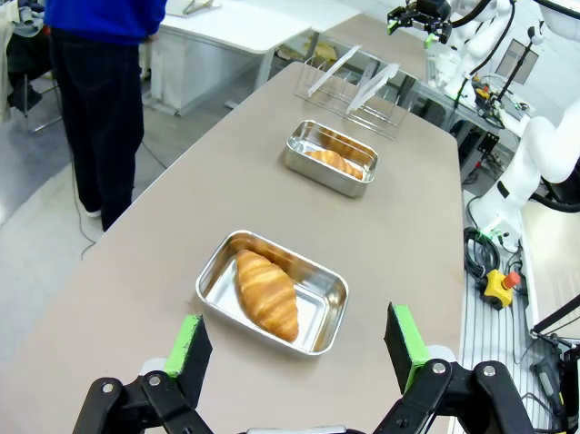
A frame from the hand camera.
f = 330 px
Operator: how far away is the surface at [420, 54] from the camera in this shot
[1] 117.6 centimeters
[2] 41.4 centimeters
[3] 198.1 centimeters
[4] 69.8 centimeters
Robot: [3]
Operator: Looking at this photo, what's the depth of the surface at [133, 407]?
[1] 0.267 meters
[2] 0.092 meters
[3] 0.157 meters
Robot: [2]
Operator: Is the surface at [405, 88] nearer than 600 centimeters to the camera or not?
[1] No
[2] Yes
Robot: [2]
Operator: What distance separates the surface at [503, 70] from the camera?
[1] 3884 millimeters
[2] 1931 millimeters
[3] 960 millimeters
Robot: [2]
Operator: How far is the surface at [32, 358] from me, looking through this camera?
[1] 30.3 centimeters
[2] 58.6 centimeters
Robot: [1]
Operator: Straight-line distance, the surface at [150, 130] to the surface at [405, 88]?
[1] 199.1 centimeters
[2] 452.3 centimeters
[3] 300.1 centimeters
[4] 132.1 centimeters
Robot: [1]
